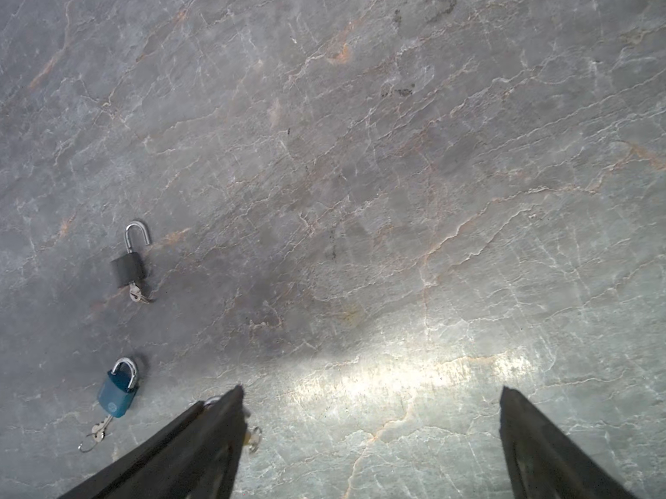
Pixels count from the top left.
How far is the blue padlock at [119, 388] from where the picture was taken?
about 0.318 m
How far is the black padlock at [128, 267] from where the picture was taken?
about 0.313 m
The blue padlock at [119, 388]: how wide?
about 0.035 m
